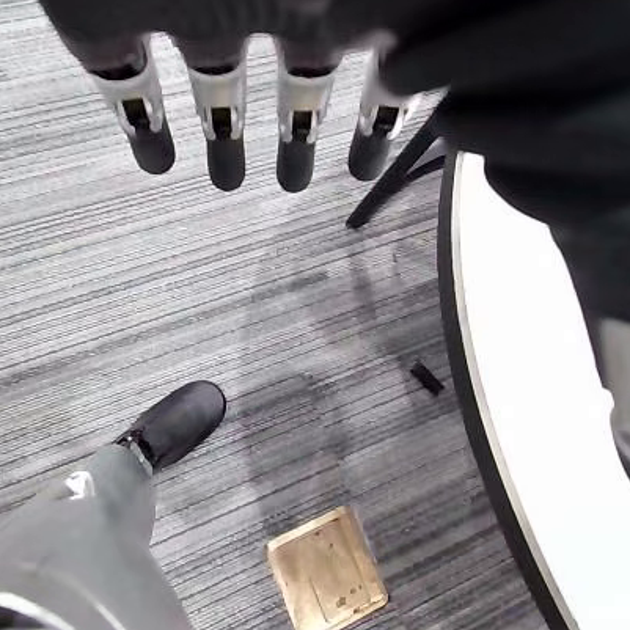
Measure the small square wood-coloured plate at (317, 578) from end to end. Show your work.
Actual size ~ 10.9 cm
Endpoints: (282, 593), (373, 556)
Apparent size = sqrt((373 - 282)**2 + (593 - 556)**2) = 98 px
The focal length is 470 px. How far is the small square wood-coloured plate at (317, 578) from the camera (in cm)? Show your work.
Distance from the camera = focal length * actual size / apparent size = 470 * 10.9 / 98 = 52.3 cm
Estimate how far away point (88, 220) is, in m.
0.599
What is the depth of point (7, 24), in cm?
65.8
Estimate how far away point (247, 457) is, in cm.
54.7
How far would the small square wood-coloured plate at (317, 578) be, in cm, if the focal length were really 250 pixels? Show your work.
Distance from the camera = focal length * actual size / apparent size = 250 * 10.9 / 98 = 27.8 cm
